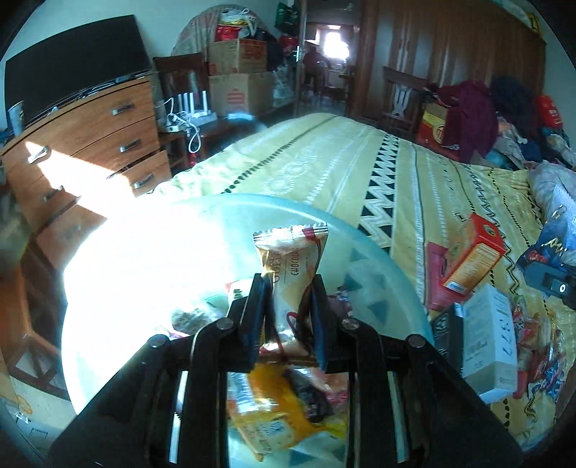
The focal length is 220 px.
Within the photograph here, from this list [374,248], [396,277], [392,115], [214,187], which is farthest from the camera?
[392,115]

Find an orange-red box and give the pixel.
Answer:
(475,255)

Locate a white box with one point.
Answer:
(485, 345)

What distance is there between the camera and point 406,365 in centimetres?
5.6

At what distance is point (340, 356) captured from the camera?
64 mm

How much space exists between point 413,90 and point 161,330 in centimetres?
209.5

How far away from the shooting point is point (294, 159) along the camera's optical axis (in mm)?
641

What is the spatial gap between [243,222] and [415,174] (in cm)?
69.3

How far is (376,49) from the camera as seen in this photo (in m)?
1.321

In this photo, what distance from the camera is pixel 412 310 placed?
186 mm

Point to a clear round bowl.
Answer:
(384, 288)

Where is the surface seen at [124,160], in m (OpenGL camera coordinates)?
(-0.718, 0.310, -0.771)

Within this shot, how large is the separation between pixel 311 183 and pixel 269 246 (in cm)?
46.2

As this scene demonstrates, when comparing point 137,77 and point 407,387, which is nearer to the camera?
point 407,387

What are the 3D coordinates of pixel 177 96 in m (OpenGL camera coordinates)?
(-0.652, 0.813, -1.060)

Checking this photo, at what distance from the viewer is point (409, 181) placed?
0.645 m

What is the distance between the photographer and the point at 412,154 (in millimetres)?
846

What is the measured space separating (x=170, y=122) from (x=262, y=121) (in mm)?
699

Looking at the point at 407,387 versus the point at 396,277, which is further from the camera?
the point at 396,277

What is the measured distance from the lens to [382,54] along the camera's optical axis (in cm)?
132.5
